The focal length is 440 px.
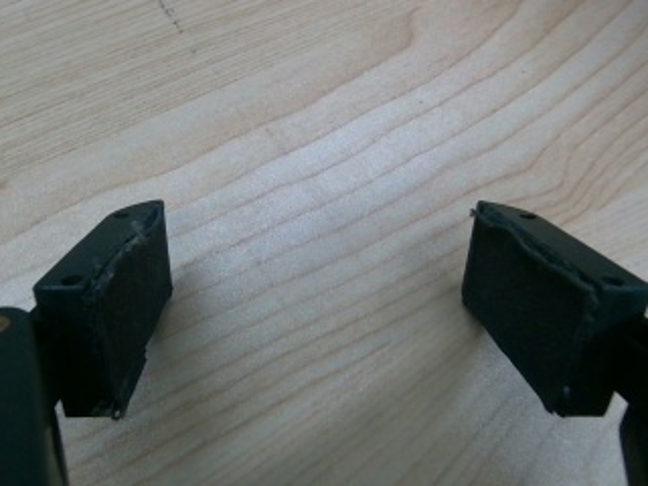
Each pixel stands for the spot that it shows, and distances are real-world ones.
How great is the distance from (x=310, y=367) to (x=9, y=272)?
0.243 ft

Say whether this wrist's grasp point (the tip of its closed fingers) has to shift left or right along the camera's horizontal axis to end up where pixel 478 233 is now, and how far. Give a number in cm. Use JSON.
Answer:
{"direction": "right", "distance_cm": 3.0}

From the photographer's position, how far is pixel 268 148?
0.120 meters

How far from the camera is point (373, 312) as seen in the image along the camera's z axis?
0.332 ft

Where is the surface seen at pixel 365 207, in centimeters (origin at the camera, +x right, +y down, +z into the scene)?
(1.0, -0.9, 11.4)

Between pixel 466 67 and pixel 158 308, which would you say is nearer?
pixel 158 308

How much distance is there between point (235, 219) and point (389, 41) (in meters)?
0.080

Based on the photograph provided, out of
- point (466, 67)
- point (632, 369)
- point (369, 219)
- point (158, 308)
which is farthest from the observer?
point (466, 67)

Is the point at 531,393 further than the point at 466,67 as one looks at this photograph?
No

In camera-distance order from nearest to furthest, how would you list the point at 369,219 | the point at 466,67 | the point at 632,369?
1. the point at 632,369
2. the point at 369,219
3. the point at 466,67

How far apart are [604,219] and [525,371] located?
2.37 inches

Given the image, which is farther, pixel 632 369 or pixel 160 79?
pixel 160 79

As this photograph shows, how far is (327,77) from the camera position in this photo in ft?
0.437

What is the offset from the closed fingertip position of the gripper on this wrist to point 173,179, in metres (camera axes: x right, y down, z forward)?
(-0.040, -0.019, 0.001)

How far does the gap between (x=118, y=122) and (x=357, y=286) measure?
0.265 ft

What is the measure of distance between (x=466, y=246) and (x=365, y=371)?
4.1cm

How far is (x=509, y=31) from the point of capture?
148 millimetres

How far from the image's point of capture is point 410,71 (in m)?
0.137

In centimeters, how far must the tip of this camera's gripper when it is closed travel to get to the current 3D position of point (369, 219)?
1.3

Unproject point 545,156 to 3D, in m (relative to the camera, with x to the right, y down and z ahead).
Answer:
(0.061, -0.024, 0.126)

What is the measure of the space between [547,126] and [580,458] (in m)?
0.087

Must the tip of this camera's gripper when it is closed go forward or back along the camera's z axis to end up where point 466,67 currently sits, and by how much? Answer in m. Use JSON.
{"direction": "forward", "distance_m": 0.027}

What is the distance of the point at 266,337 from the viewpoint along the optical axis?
9.6cm

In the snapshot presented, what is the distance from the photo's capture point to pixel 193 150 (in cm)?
11.7

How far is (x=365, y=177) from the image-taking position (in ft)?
0.388

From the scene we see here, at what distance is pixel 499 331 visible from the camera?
87 millimetres

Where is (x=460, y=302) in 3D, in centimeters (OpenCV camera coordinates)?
(3.2, 1.4, 10.5)
